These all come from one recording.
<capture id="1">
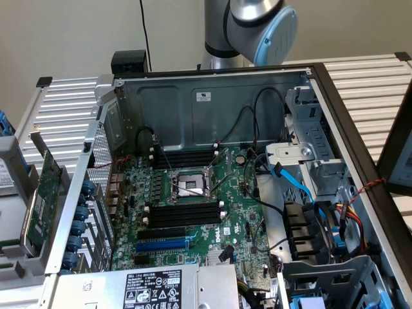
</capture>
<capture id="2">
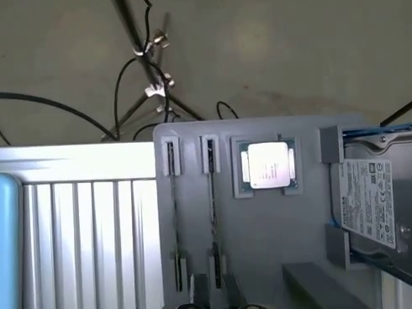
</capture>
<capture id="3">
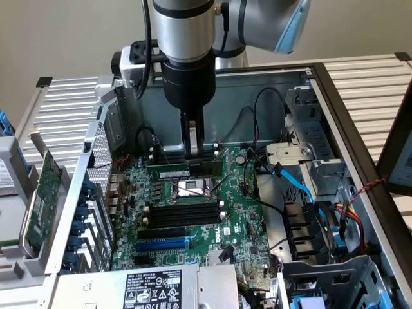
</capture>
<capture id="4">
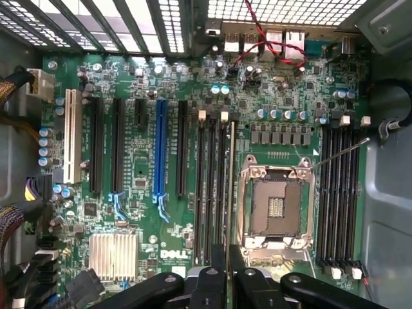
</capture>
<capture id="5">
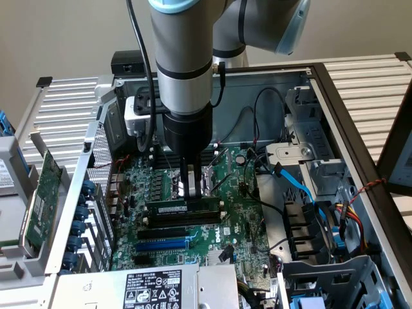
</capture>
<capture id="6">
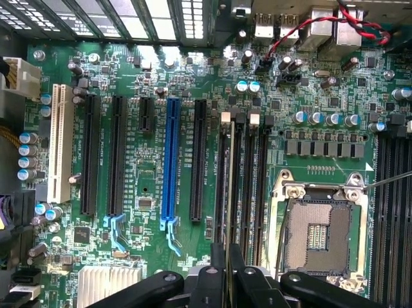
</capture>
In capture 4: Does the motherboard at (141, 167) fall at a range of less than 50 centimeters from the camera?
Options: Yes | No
Yes
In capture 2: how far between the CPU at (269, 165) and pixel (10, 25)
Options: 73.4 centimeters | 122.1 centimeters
122.1 centimeters
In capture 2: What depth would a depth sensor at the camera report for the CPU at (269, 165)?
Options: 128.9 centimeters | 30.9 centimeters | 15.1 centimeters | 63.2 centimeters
30.9 centimeters
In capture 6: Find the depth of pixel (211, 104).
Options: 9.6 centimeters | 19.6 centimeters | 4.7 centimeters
19.6 centimeters
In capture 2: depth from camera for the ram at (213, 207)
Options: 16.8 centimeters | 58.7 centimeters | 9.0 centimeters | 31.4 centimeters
31.4 centimeters
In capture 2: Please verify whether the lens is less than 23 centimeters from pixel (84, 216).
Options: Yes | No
No
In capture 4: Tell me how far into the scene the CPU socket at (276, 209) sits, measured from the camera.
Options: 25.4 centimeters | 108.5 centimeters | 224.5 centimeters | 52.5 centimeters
25.4 centimeters
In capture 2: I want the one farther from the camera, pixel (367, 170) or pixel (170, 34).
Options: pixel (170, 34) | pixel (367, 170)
pixel (170, 34)
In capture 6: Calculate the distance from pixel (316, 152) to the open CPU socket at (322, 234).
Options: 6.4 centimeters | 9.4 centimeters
6.4 centimeters
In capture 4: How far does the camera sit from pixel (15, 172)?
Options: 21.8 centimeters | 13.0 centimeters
21.8 centimeters
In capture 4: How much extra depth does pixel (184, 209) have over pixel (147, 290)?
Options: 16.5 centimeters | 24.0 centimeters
16.5 centimeters
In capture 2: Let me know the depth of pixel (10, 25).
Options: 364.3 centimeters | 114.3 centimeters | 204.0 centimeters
114.3 centimeters
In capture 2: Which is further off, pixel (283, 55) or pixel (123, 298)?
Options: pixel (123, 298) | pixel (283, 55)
pixel (283, 55)
